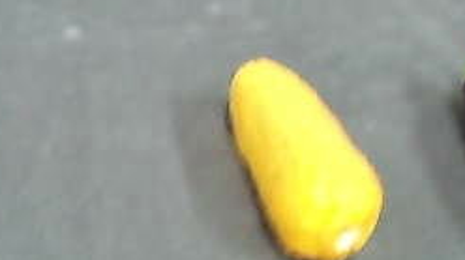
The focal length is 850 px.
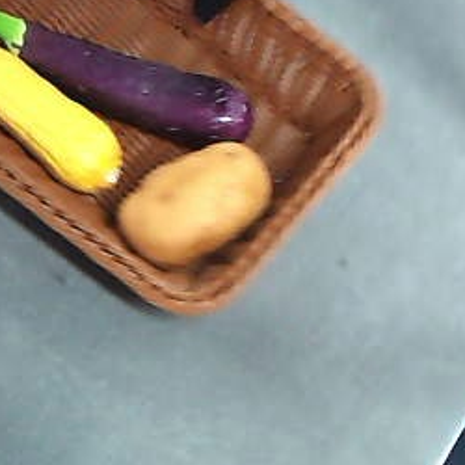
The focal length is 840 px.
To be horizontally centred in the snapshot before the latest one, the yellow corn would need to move left.
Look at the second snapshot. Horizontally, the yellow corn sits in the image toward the left.
